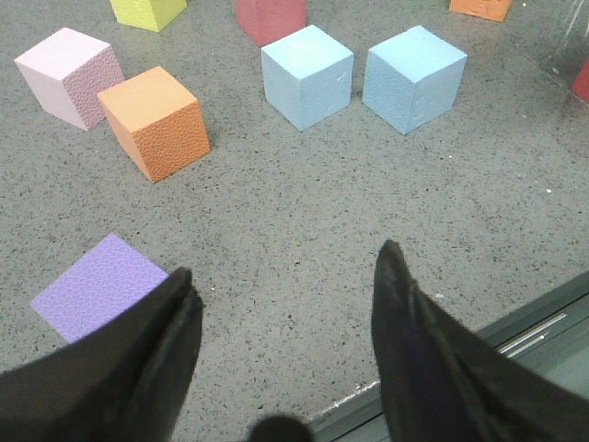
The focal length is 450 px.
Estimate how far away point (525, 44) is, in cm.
49.1
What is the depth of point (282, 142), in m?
0.414
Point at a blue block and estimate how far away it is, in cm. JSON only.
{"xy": [306, 64], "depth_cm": 38.8}
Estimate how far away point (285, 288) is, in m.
0.322
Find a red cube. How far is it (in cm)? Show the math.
Location: (269, 20)
Opposite edges: (239, 23), (305, 23)
Span in pixels = 305 − 239 = 66 px
Physical span ≈ 7.6 cm
Distance from the camera = focal length × physical span ÷ span in pixels = 450 × 7.6 ÷ 66 = 51.8 cm
